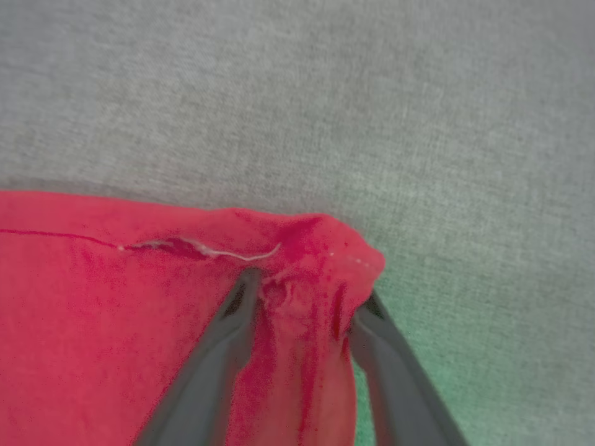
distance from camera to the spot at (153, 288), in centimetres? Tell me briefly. The camera is 10.4 cm from the spot at (153, 288).
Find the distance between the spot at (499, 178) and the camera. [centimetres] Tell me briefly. I'd say 12.6 cm.
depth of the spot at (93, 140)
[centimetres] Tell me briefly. About 11.1 cm.
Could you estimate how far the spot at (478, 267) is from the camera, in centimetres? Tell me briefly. Looks like 12.0 cm.
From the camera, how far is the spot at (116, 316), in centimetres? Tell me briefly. 10.2 cm.
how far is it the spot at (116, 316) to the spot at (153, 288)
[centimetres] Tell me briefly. My estimate is 1.5 cm.
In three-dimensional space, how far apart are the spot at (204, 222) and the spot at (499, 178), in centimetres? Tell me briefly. Best guess: 11.9 cm.
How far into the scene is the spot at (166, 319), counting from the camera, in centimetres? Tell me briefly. Close to 10.3 cm.
